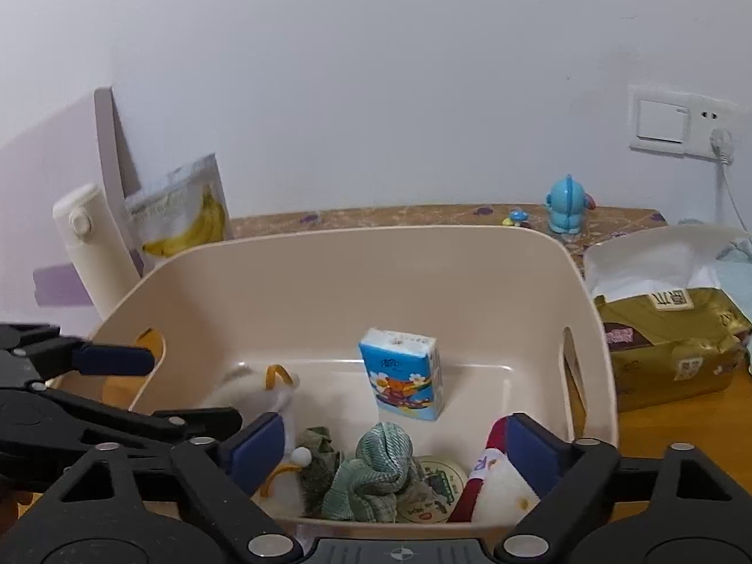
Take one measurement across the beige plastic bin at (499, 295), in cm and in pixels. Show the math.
Physical size: about 15.0 cm
Opposite edges: (351, 229), (356, 442)
Size in the image = sqrt((356 - 351)^2 + (442 - 229)^2) = 213 px
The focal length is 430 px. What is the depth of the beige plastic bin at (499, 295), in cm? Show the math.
Distance = focal length * physical size / size in the image = 430 * 15.0 / 213 = 30.3 cm
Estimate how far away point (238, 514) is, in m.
0.06
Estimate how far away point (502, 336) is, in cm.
31.6
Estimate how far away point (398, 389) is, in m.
0.29
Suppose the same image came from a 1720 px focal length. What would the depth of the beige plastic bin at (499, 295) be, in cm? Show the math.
Distance = focal length * physical size / size in the image = 1720 * 15.0 / 213 = 121.1 cm
